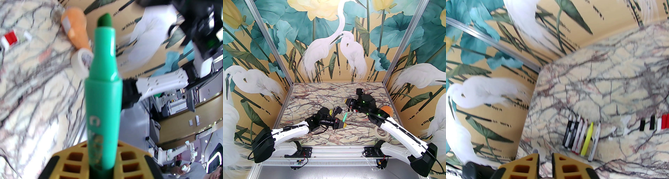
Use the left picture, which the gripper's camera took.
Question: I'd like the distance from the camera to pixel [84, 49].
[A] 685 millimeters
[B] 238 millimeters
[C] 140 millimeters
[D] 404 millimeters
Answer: D

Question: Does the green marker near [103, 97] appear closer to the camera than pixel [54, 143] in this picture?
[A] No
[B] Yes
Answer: B

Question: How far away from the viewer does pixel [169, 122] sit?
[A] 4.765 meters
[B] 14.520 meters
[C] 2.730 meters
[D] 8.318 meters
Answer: C

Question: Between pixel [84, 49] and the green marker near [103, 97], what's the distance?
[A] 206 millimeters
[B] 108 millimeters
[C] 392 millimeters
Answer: C

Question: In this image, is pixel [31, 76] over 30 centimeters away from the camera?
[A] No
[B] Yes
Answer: A

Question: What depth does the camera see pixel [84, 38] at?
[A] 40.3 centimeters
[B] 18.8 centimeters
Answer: A

